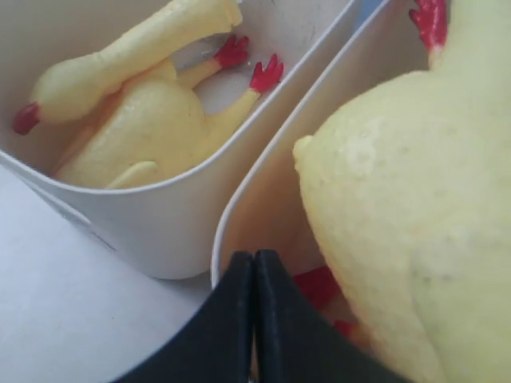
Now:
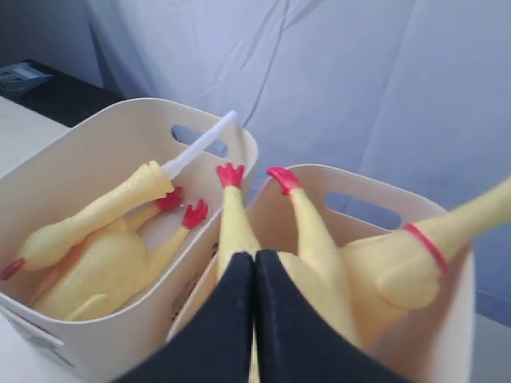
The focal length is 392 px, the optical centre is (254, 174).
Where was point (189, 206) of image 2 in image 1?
[258, 63]
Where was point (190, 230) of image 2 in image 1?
[260, 94]
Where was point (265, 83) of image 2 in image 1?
out of view
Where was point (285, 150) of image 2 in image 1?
out of view
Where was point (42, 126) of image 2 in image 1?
out of view
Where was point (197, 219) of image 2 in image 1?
[269, 81]
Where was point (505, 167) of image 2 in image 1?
out of view
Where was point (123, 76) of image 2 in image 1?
out of view
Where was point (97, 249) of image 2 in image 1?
[139, 100]
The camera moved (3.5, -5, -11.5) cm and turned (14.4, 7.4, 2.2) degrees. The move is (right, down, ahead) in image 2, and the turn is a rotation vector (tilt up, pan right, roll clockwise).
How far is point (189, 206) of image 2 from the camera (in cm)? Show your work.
Match in image 1: (258, 63)
Lens distortion: small
Without the rotation = (258, 63) rotated by (-14.4, -7.4, -2.2) degrees = (205, 165)
Disparity in y = 165 − 206 = -41 px
Pixels from centre = 165 − 174 = -9 px
Depth = (focal length × move down − pixels from centre × move ahead) / disparity = (392 × (-5) − (-9) × (-11.5)) / (-41) = (-1960 − 103.5) / (-41) = -2063.5 / (-41) = 50.3 cm
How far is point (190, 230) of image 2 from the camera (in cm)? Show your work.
Match in image 1: (260, 94)
Lens distortion: small
Without the rotation = (260, 94) rotated by (-14.4, -7.4, -2.2) degrees = (208, 194)
Disparity in y = 194 − 230 = -36 px
Pixels from centre = 194 − 174 = 20 px
Depth = (focal length × move down − pixels from centre × move ahead) / disparity = (392 × (-5) − 20 × (-11.5)) / (-36) = (-1960 − (-230)) / (-36) = -1730 / (-36) = 48.1 cm
